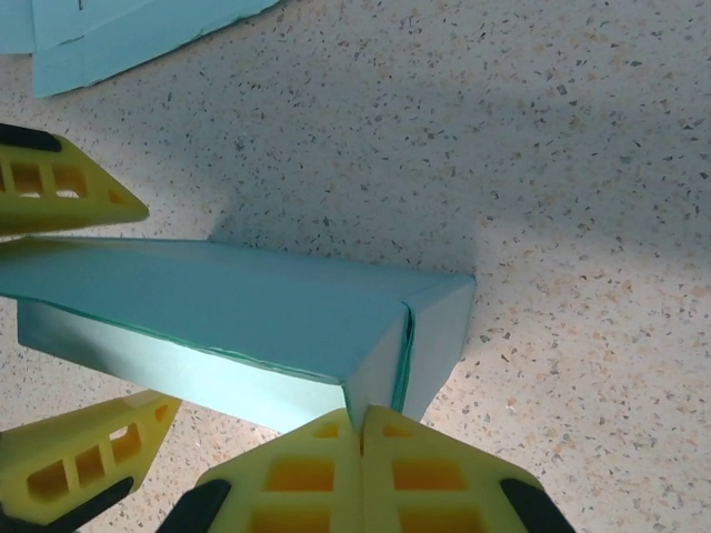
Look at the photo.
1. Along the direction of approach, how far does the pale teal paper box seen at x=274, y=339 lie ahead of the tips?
roughly 1.2 centimetres
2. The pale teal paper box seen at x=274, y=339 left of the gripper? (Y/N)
Y
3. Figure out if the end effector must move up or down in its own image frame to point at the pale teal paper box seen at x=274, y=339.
up
